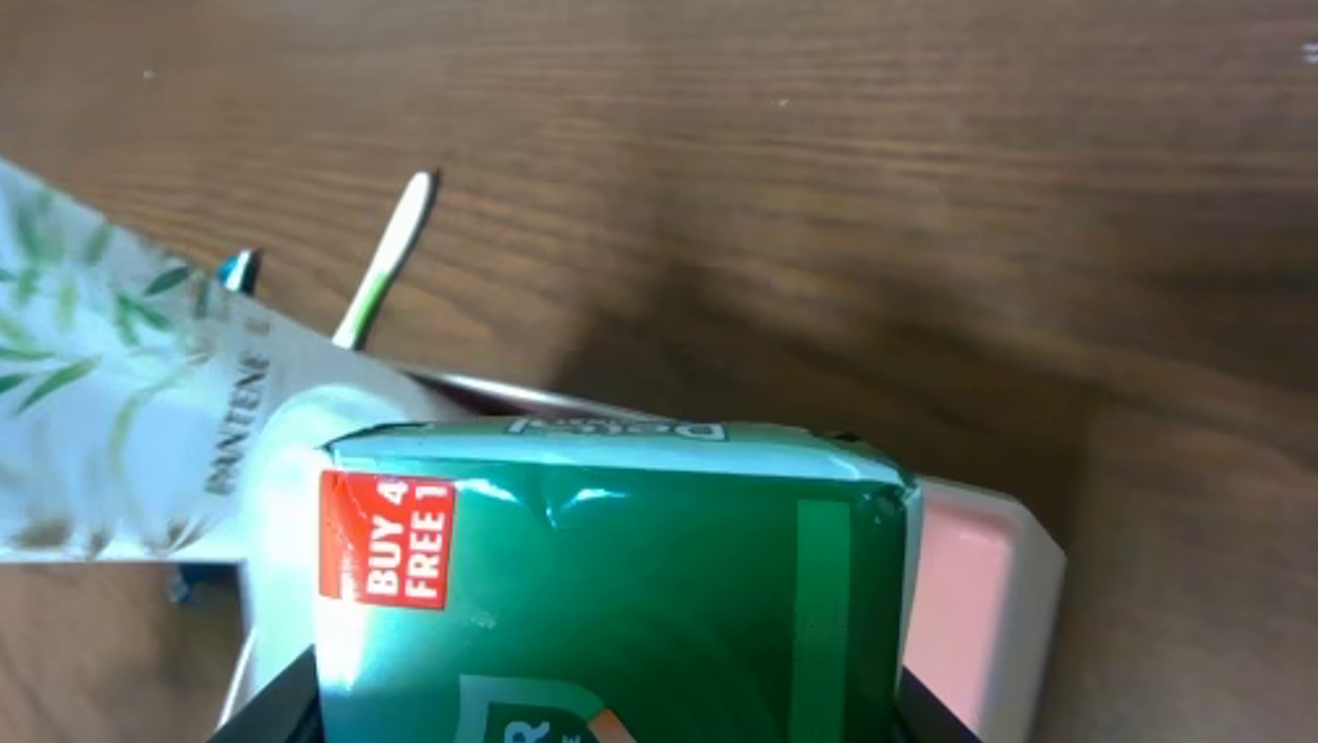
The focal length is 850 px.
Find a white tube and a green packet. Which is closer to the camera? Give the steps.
White tube: pixel (43, 388), depth ~ 16.1 cm
Green packet: pixel (613, 597), depth ~ 7.0 cm
Depths: 7.0 < 16.1
Closer: green packet
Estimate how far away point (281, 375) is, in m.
0.19
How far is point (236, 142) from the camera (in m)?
0.50
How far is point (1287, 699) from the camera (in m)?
0.19
